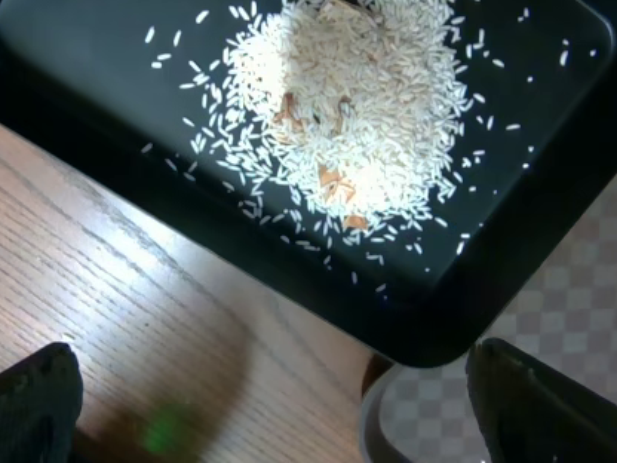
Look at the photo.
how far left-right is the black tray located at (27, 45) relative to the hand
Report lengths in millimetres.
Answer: Estimate: 112 millimetres to the left.
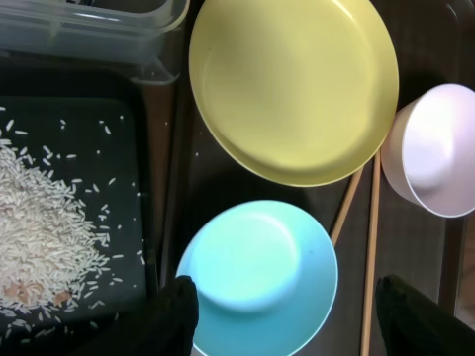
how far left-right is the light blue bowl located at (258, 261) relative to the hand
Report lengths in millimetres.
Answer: Estimate: 21 millimetres to the left.
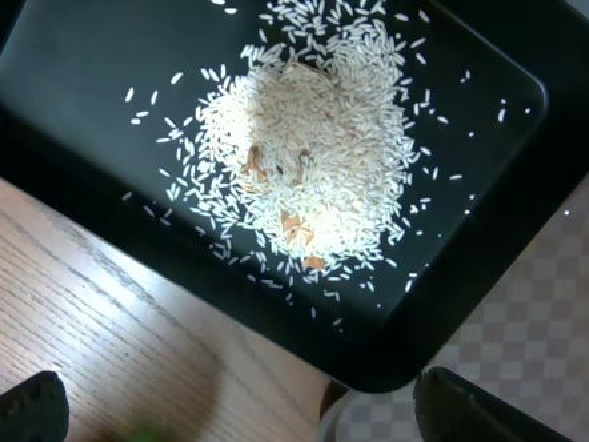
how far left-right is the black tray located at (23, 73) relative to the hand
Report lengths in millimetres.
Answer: Estimate: 108 millimetres to the left.
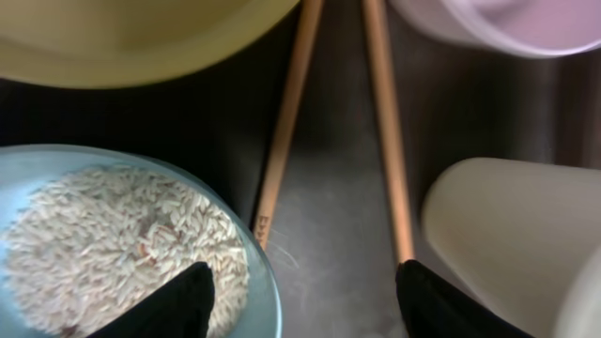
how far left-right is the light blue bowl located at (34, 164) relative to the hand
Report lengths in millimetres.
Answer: Estimate: 92 millimetres to the left.
